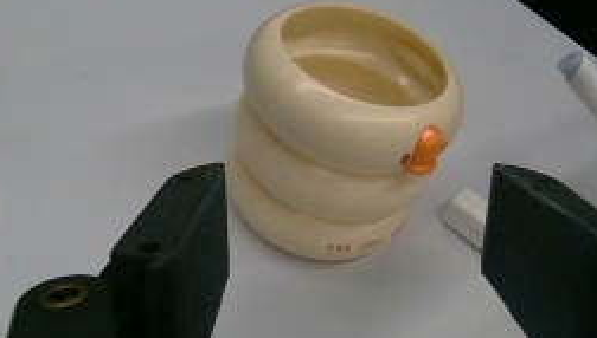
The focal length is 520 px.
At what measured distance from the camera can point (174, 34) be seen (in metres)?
0.384

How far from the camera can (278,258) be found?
264 millimetres

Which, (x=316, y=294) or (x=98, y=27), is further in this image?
(x=98, y=27)

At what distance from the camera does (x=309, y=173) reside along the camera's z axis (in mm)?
224

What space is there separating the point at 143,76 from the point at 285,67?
163mm

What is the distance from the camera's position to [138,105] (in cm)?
32.4

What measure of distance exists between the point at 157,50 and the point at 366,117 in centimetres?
21.3

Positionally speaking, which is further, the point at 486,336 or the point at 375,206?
the point at 486,336

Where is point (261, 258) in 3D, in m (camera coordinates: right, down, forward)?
(-0.019, 0.046, 0.262)

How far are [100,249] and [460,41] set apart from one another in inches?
14.53

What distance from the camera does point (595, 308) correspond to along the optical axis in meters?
0.076

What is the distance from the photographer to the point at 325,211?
23.3cm

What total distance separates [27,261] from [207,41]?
0.210 metres

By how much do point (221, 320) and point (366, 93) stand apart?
0.479ft

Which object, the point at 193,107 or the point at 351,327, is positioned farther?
the point at 193,107

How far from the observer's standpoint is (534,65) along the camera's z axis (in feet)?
1.565

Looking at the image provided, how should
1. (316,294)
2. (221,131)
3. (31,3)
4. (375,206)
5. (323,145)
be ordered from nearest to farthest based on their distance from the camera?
(323,145) → (375,206) → (316,294) → (221,131) → (31,3)

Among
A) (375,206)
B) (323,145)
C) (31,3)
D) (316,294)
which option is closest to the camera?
(323,145)

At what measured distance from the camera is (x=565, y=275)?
8.3cm

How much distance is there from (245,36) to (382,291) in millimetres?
232

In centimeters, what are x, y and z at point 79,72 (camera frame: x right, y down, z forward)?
(-13.8, -6.1, 33.5)

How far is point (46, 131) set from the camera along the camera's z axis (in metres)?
0.294

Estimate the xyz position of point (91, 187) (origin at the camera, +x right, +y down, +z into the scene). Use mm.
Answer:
(-107, 10, 272)
